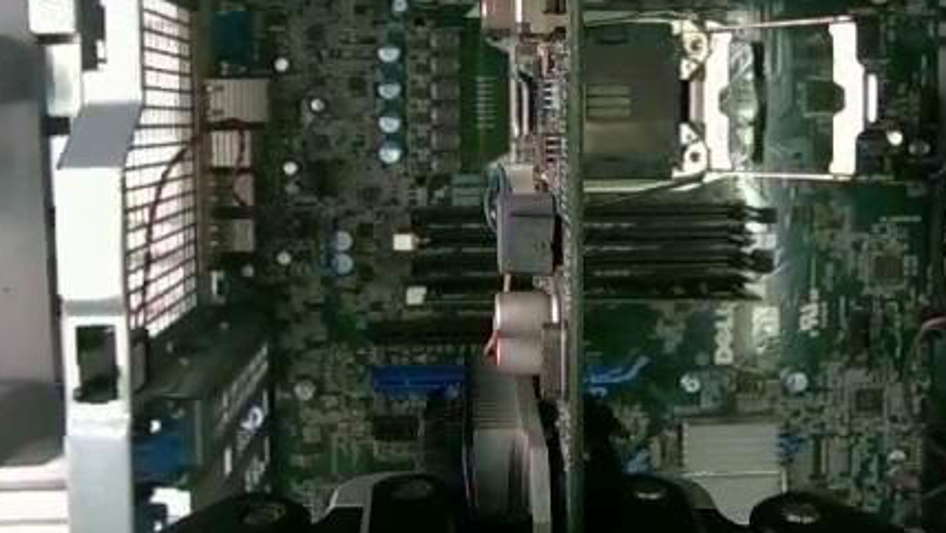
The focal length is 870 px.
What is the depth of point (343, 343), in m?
0.368
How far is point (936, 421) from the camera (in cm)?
38.2
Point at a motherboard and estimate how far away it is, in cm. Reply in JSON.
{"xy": [752, 63], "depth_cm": 36.5}
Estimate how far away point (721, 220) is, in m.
0.367
